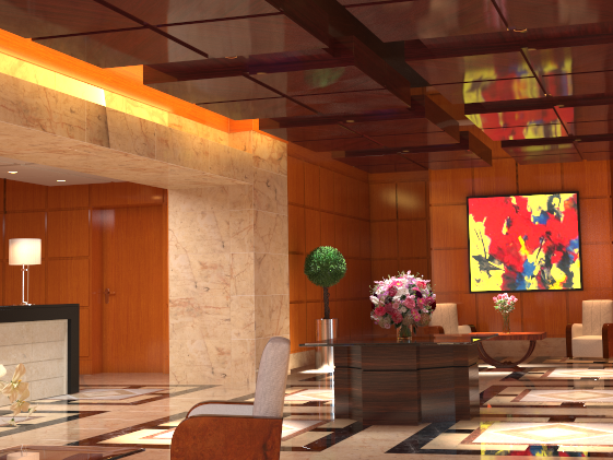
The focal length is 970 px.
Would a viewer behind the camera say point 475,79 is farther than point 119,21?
Yes

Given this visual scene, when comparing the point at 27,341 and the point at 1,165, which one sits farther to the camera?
the point at 1,165

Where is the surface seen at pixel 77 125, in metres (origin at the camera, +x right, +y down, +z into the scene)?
(-2.21, -1.02, 9.59)

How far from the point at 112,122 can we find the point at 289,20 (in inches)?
135

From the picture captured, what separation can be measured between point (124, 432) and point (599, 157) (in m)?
9.53

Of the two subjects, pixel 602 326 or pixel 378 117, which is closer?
pixel 378 117

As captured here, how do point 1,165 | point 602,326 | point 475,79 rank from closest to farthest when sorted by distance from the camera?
point 475,79 < point 1,165 < point 602,326

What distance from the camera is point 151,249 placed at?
15975 mm

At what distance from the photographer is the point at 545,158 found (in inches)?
608

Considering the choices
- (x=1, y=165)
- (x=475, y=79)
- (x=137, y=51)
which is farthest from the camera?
(x=1, y=165)

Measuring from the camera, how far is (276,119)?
1215 cm

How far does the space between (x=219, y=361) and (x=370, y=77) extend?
5672mm

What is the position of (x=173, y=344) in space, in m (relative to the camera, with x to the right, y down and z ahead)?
(-1.86, 1.61, 13.88)

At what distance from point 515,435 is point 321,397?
3769mm

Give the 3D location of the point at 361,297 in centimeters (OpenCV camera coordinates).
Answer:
(110, 136, 1942)

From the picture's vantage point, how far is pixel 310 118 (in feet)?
39.7

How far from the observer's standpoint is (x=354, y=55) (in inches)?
350

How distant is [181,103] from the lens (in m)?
12.4

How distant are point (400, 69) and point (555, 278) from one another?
18.7 feet

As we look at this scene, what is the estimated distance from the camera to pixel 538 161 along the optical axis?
15691 millimetres

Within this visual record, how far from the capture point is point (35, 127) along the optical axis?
897cm

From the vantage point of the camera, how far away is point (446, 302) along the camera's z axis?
17.3m

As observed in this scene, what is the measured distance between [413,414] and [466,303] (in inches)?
344
